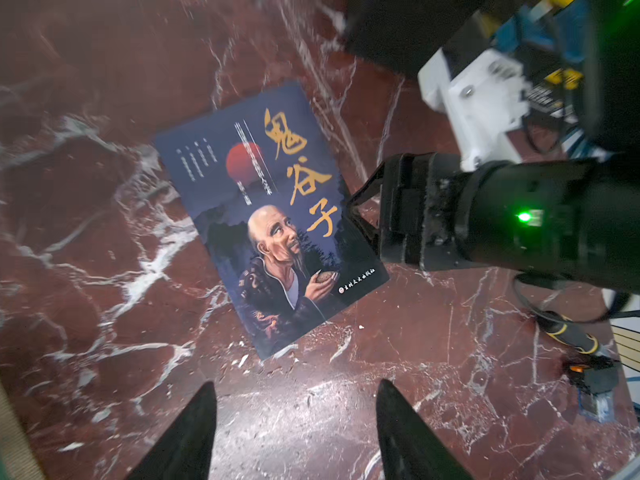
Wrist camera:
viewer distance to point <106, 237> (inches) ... 8.4
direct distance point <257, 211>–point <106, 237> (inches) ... 5.1
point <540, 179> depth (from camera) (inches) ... 5.6
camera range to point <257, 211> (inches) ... 9.7
